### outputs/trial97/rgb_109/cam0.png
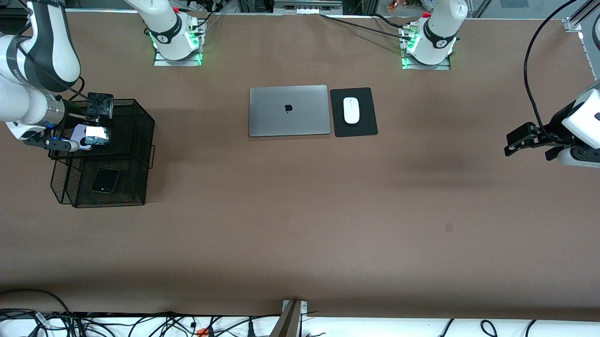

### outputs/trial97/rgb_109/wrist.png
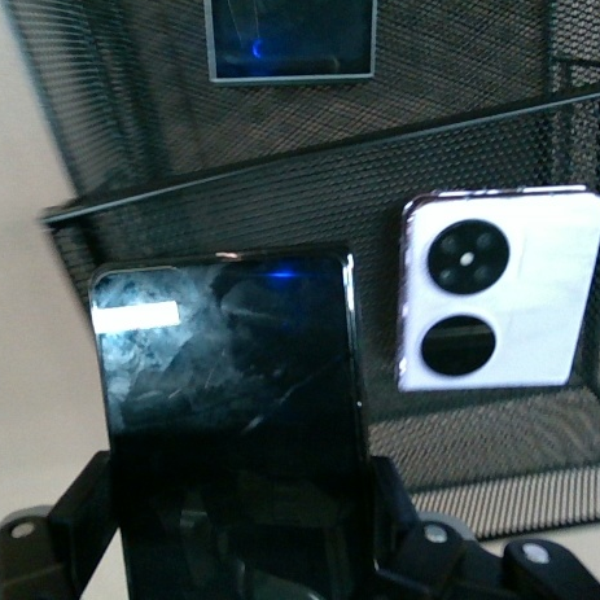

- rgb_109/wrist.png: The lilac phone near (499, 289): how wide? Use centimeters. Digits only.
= 7.7
